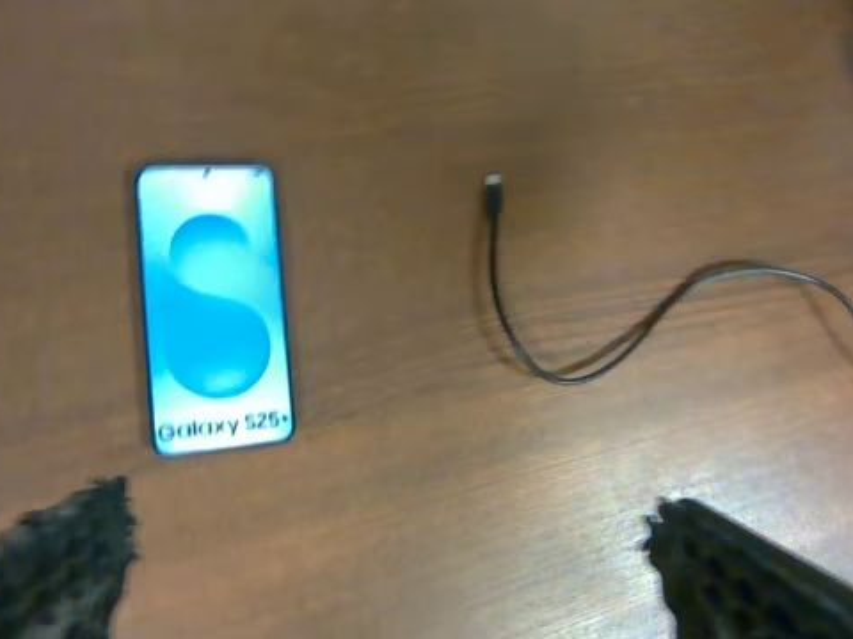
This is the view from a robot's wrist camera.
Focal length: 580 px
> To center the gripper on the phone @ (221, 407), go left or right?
Left, judging by the image.
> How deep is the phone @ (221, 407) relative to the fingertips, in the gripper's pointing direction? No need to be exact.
Around 19 centimeters to go.
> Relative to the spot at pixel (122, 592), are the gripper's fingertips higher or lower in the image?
In the image, the gripper's fingertips appear higher than the spot at pixel (122, 592).
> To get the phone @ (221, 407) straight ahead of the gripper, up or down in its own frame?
The gripper should go down.
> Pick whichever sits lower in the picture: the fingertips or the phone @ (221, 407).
In the picture, the fingertips appear lower than the phone @ (221, 407).
